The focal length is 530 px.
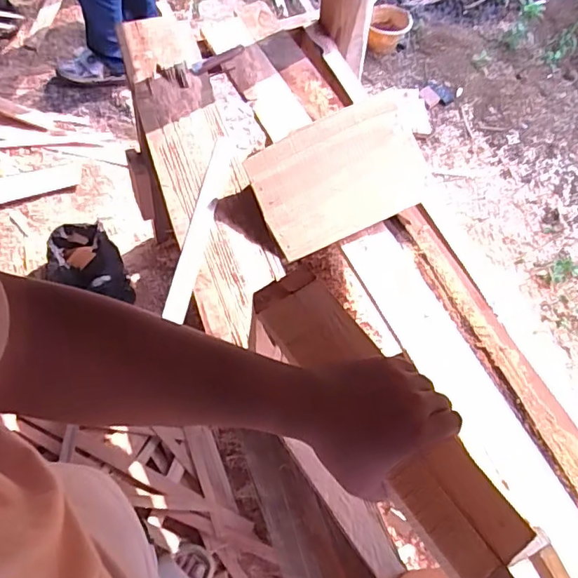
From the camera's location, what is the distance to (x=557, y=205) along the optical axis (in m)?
2.254

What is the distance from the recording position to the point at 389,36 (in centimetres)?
235.3

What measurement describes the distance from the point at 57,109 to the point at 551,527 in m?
1.932

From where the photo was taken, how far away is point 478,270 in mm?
2247

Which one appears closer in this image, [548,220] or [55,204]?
[55,204]

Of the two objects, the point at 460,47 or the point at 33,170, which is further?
the point at 460,47

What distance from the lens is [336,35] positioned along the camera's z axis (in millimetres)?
1125

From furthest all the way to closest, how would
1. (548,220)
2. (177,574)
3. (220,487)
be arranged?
(548,220) → (220,487) → (177,574)

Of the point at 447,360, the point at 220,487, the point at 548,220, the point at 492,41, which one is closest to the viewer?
the point at 447,360

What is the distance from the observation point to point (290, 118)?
3.380 feet

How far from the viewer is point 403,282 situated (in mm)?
885

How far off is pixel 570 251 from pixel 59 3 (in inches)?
86.76

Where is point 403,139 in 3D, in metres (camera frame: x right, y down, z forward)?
(0.197, -0.257, 0.907)

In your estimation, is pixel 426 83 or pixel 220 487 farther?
pixel 426 83

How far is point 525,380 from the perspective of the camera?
818 millimetres

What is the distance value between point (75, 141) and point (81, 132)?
4.3 centimetres

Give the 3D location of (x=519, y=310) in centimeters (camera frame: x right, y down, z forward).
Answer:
(95.4, 8.9, 218.7)

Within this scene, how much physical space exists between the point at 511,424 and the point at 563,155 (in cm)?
192.3

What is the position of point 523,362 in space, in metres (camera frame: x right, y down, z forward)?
(0.368, 0.115, 0.829)

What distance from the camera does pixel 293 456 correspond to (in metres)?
0.739

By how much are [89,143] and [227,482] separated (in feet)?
4.102

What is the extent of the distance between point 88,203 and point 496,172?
1701mm

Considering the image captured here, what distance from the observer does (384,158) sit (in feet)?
2.944
